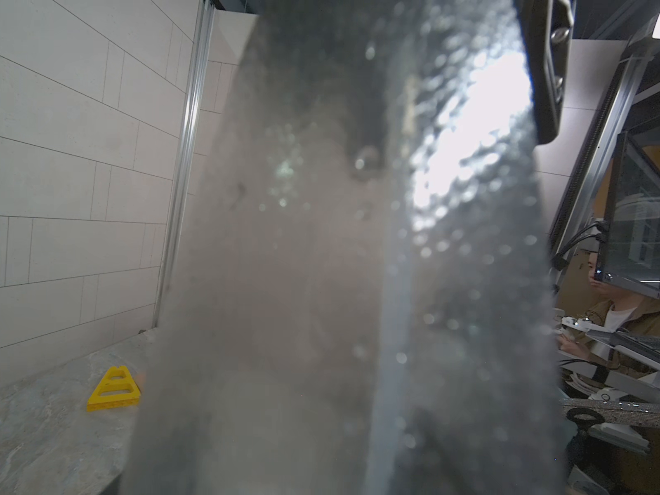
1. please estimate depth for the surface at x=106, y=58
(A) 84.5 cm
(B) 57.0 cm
(B)
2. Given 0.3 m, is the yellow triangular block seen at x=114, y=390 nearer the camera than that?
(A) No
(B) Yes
(A)
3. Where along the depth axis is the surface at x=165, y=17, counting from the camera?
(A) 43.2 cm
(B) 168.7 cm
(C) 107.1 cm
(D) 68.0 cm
(D)
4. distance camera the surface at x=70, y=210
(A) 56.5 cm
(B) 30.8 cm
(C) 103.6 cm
(A)
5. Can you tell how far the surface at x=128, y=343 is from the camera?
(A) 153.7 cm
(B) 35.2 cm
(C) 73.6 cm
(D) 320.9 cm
(C)
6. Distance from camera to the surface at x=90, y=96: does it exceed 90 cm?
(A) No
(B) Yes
(A)
